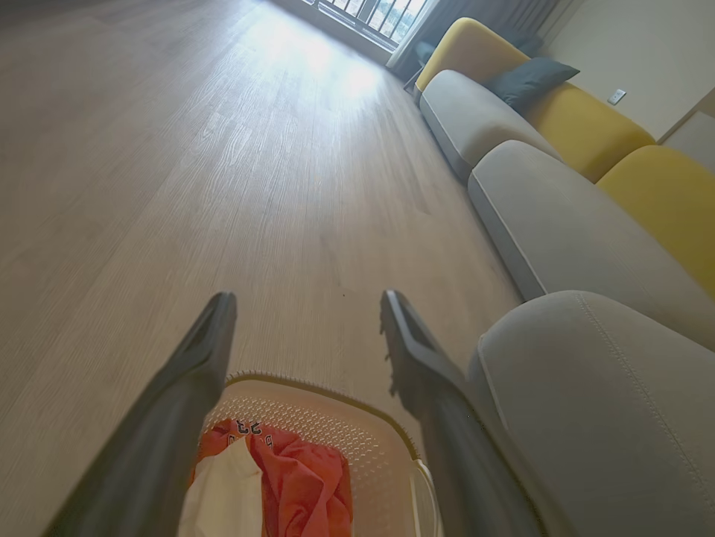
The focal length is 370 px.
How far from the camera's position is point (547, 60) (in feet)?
8.116

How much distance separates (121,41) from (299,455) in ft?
4.885

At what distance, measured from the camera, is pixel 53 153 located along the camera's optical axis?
702 mm

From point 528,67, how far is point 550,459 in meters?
2.713

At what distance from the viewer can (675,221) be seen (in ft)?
4.994

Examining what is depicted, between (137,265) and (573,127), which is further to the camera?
(573,127)

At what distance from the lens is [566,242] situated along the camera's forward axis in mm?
1227

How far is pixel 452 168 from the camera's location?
6.654 feet

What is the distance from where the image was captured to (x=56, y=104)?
801mm

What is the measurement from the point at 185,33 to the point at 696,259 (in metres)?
2.265

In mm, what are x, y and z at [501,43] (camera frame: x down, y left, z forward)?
(-1574, -1002, 2576)

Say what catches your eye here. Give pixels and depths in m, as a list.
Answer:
- basket (330, 418): 0.511 m
- seat (626, 418): 0.535 m
- clothing (299, 485): 0.411 m

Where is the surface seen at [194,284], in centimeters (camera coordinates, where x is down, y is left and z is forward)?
(3.1, 31.7, 67.5)

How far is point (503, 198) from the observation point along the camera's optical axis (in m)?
1.561

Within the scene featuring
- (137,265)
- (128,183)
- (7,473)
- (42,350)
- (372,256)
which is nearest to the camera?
(7,473)

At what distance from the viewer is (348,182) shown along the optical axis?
4.317ft

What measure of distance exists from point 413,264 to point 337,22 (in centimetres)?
297.1

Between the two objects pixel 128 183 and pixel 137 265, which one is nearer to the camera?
pixel 137 265
